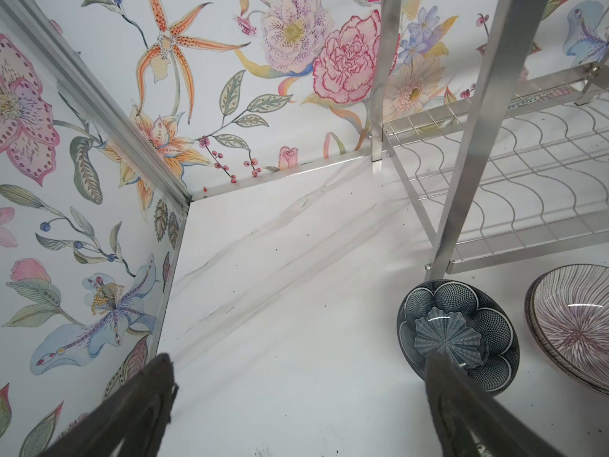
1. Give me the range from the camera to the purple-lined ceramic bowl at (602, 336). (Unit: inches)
11.0 inches from the camera.
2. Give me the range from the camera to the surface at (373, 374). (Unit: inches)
13.0 inches from the camera.
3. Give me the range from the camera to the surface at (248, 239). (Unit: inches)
19.4 inches from the camera.
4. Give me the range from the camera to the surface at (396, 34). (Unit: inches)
12.0 inches from the camera.
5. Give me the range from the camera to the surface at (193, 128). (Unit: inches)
20.2 inches from the camera.
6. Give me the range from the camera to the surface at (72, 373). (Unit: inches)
13.6 inches from the camera.
